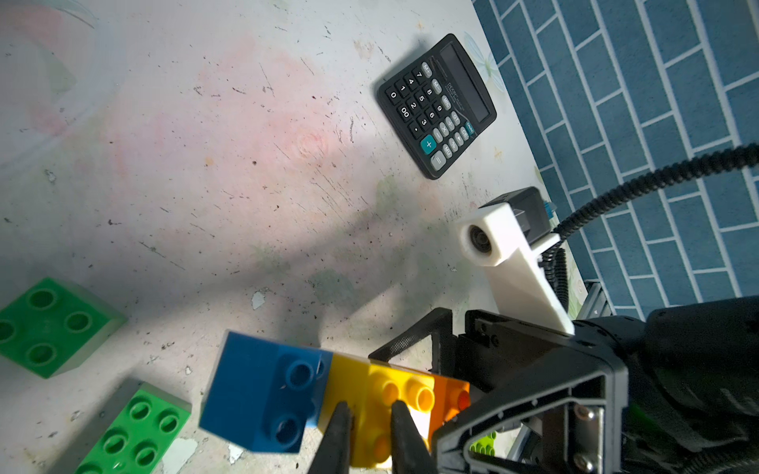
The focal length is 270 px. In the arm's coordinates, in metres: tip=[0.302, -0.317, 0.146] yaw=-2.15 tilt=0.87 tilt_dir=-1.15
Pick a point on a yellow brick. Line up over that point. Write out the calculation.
Yellow brick: at (370, 394)
Where the gripper would land: (370, 404)
Gap right in the picture ~ -0.003 m
Gap up in the picture ~ 0.005 m
Picture right, in the arm's axes = (cos(yaw), sin(yaw)) = (cos(-2.15), sin(-2.15)) = (-0.547, -0.837)
Picture up, in the arm's axes = (-sin(yaw), cos(yaw)) = (0.837, -0.547)
Move = gap right * picture right + gap up * picture up = -0.003 * (-0.547, -0.837) + 0.005 * (0.837, -0.547) = (0.006, 0.000) m
New position = tip + move = (0.302, -0.317) + (0.006, 0.000) = (0.308, -0.317) m
Length of the move = sqrt(0.006**2 + 0.000**2) = 0.006 m
Already lined up (within 0.02 m)? 0.006 < 0.02, so yes
